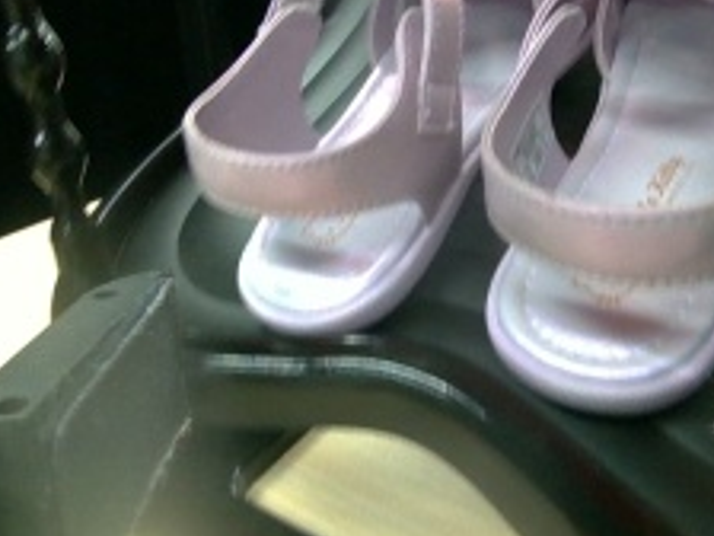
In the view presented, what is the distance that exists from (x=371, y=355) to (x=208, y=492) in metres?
0.130

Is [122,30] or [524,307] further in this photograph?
[122,30]

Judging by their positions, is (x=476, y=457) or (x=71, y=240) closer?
(x=476, y=457)

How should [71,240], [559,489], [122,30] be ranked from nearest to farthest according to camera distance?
[559,489] → [71,240] → [122,30]

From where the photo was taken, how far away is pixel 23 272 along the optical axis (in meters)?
0.456

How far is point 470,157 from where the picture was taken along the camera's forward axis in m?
0.178

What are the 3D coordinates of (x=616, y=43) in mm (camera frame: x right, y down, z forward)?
(72, -62, 186)

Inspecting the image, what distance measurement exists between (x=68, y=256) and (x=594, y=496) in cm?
17.0

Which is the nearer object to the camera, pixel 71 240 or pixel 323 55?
pixel 71 240

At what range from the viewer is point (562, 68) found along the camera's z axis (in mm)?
166

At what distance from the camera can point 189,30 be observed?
133.8 centimetres

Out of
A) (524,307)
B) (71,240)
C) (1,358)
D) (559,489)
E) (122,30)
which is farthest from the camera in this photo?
(122,30)

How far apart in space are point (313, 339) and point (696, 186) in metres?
0.099

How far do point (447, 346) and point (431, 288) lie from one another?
0.018 metres

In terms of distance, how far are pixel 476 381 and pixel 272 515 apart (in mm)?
129

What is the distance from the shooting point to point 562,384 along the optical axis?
14.1 centimetres

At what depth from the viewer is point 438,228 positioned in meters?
0.174

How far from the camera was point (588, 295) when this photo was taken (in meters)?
0.149

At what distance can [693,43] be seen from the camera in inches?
7.07

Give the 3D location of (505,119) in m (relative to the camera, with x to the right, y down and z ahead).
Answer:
(0.032, -0.032, 0.147)

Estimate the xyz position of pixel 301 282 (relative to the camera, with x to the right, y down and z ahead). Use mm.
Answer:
(-14, 4, 179)

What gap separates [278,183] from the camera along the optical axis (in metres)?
0.150
